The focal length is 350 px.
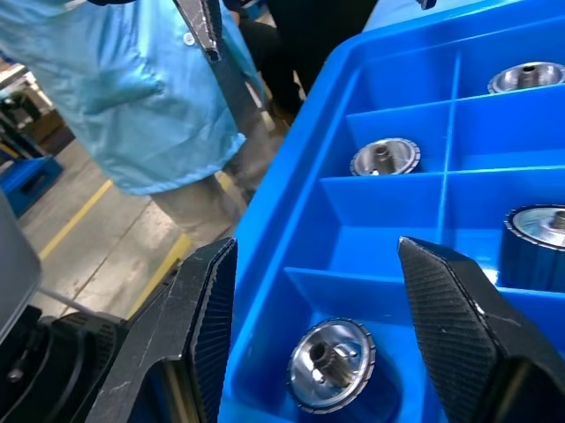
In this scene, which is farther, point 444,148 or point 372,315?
point 444,148

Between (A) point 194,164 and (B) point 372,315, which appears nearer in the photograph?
(B) point 372,315

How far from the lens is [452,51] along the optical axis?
0.19m

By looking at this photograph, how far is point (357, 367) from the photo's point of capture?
0.371 ft

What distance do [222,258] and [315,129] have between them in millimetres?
107

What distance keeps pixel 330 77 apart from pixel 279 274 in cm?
12.1

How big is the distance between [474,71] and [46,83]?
0.58m

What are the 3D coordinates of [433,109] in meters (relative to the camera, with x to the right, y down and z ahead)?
(0.078, -0.051, 0.168)

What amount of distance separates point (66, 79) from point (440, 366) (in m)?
0.60

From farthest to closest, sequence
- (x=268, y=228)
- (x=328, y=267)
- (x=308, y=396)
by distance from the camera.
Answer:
(x=328, y=267) > (x=268, y=228) > (x=308, y=396)

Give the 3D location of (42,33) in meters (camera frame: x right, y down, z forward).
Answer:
(-0.314, -0.245, 0.468)

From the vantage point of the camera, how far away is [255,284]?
128 mm

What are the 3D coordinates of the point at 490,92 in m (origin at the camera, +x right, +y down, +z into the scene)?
(0.112, -0.063, 0.177)

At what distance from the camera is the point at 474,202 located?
5.67 inches

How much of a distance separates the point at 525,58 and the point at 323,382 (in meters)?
0.19

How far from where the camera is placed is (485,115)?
0.16 m

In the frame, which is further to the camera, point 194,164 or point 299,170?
point 194,164

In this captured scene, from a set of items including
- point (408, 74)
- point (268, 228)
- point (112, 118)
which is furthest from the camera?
point (112, 118)

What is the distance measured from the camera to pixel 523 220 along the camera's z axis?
0.12 metres

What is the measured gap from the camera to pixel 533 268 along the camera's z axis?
0.12 m

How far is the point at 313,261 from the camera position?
156 mm

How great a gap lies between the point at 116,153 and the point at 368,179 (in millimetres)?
558

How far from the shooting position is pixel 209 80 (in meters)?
0.60
